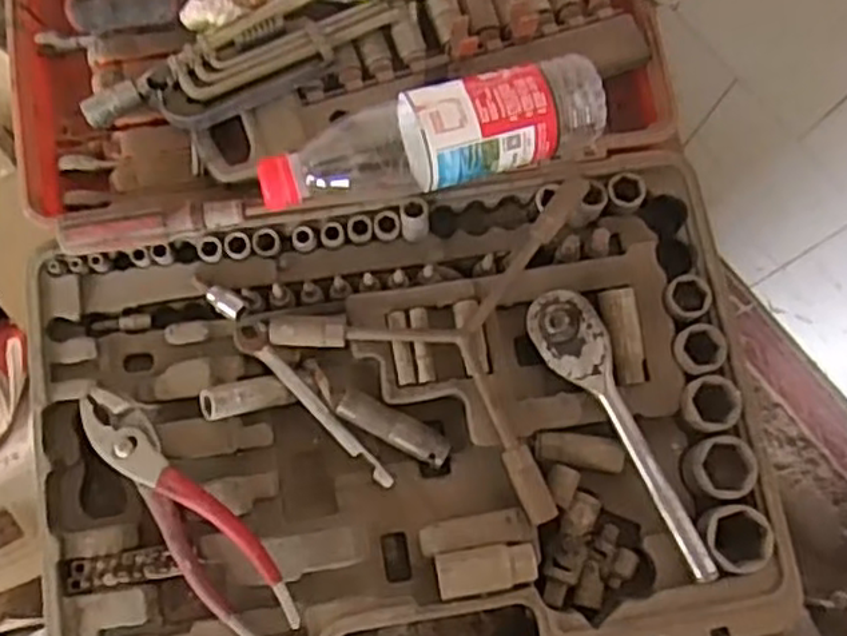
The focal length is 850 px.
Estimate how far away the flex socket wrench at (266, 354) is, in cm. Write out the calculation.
Edge pixels: (211, 284), (382, 487)
Actual span across the line of sight ≈ 17.5 cm
Span in the image = √((382 - 211)² + (487 - 284)²) = 265 px
Depth = focal length · actual span / span in the image = 850 · 17.5 / 265 = 56.1 cm
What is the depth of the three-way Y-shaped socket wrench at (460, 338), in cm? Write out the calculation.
Edge pixels: (556, 191), (556, 515)
Actual span across the line of sight ≈ 21.2 cm
Span in the image = 515 - 191 = 324 px
Depth = focal length · actual span / span in the image = 850 · 21.2 / 324 = 55.6 cm
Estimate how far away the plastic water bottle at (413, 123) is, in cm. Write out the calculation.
Edge pixels: (259, 182), (605, 94)
Actual span across the line of sight ≈ 23.3 cm
Span in the image = √((605 - 259)² + (182 - 94)²) = 357 px
Depth = focal length · actual span / span in the image = 850 · 23.3 / 357 = 55.5 cm
